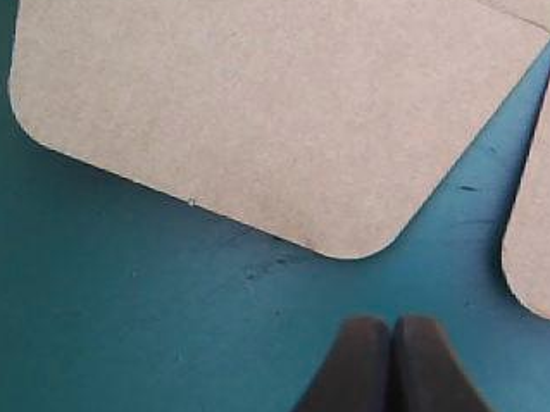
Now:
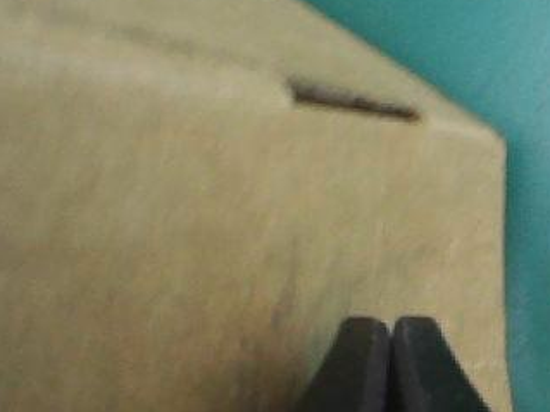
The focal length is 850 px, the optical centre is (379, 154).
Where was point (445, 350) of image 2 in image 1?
on the gripper
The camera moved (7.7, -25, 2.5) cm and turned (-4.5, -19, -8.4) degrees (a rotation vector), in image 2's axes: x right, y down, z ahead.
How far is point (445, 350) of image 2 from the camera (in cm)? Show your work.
Same point in image 1: it moves with the camera, so can't triangulate
Estimated depth: about 10.6 cm
